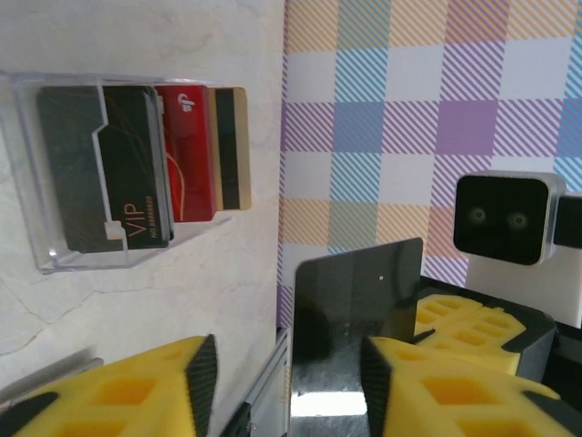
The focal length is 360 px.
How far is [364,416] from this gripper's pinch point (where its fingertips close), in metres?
0.04

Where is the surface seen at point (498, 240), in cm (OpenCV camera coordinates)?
(10.2, 1.0, 17.0)

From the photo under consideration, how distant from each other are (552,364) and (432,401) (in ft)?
0.42

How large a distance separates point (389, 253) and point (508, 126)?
1.931ft

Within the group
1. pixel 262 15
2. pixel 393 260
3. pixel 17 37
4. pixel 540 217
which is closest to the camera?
pixel 393 260

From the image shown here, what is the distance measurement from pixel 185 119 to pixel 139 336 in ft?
0.58

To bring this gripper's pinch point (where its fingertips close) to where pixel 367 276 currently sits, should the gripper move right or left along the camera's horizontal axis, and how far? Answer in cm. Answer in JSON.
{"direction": "right", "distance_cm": 2.3}

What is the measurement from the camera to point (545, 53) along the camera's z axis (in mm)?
541

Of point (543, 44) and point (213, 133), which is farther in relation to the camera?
point (543, 44)

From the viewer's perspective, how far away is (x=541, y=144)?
561 mm

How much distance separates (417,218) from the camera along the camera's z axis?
0.63 meters

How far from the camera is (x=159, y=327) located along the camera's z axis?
1.016 ft

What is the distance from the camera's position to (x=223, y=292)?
16.86 inches

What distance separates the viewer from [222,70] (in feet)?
1.26

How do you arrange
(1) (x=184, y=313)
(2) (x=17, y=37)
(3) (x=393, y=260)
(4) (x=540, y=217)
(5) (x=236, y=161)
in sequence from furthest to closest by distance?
(1) (x=184, y=313)
(5) (x=236, y=161)
(2) (x=17, y=37)
(4) (x=540, y=217)
(3) (x=393, y=260)

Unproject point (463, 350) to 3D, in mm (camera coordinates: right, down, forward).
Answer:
(58, 43, 117)

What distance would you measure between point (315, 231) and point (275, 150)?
0.19 m

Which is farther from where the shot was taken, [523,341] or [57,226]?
[57,226]

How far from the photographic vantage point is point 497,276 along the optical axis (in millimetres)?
175

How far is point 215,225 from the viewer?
1.300 feet

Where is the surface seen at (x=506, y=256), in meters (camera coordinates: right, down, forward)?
(0.105, 0.017, 0.168)

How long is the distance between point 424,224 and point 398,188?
0.08 meters

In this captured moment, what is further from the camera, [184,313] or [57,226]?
[184,313]

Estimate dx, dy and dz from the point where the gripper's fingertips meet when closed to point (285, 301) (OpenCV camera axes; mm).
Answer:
(-2, 134, 643)

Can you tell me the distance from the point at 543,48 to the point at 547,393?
66.0 cm

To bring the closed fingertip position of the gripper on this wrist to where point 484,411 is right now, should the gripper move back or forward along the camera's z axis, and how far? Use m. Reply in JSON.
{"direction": "back", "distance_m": 0.036}

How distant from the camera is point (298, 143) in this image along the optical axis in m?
0.67
